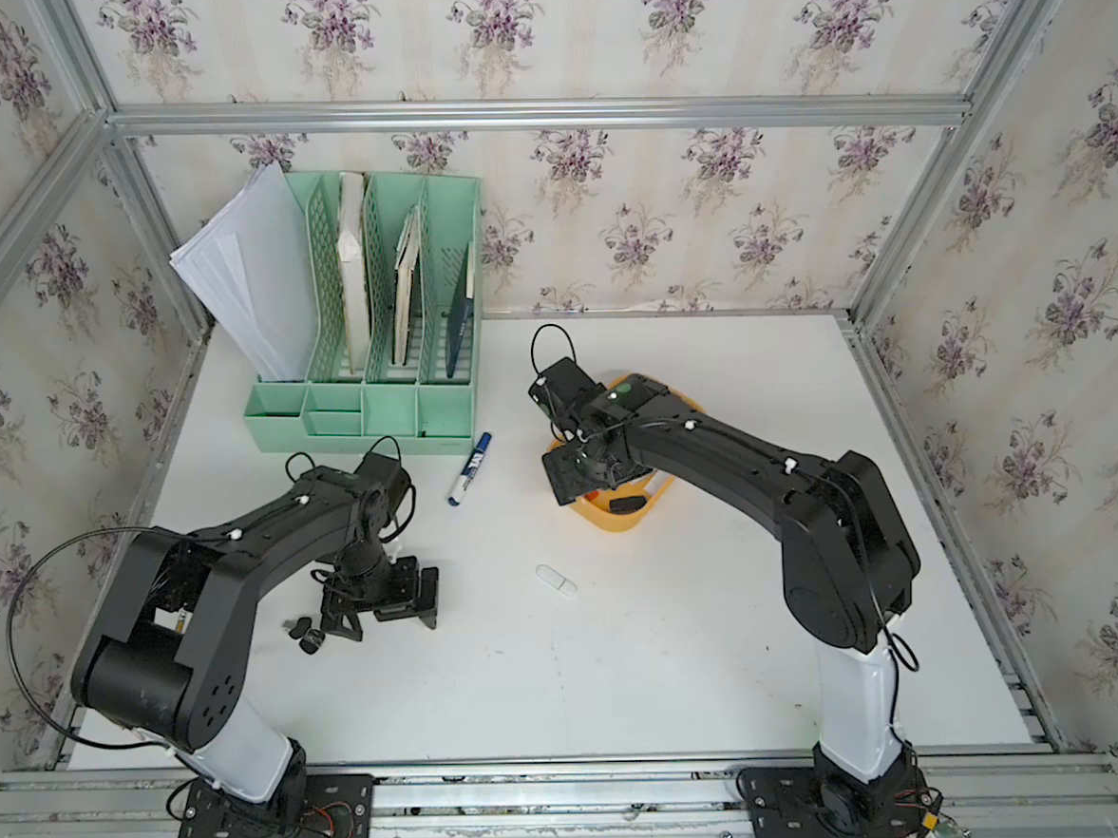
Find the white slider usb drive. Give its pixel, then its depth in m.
(502, 655), 0.859 m
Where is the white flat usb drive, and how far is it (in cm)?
(633, 580), 92.3 cm
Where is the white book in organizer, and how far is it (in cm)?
(353, 239), 94.5 cm
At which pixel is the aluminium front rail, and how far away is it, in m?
(1051, 802), 0.769 m
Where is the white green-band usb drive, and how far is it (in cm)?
(564, 560), 93.0 cm
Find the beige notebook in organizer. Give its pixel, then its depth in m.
(409, 243), 1.030 m
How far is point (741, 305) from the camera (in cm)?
127.9
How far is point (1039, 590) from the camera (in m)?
0.887
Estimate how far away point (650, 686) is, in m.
0.840
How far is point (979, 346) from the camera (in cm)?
99.7
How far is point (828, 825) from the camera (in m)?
0.729
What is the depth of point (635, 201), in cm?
112.1
